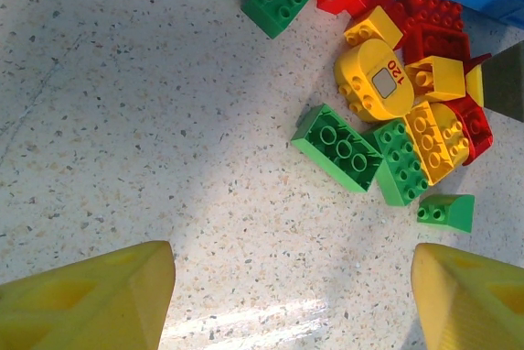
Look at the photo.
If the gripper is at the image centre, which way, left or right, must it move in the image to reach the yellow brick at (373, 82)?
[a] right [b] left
[a]
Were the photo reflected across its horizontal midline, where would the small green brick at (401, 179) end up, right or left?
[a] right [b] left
[a]
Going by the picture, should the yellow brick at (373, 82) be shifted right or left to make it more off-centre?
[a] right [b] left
[a]
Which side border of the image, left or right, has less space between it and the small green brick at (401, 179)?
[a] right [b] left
[a]
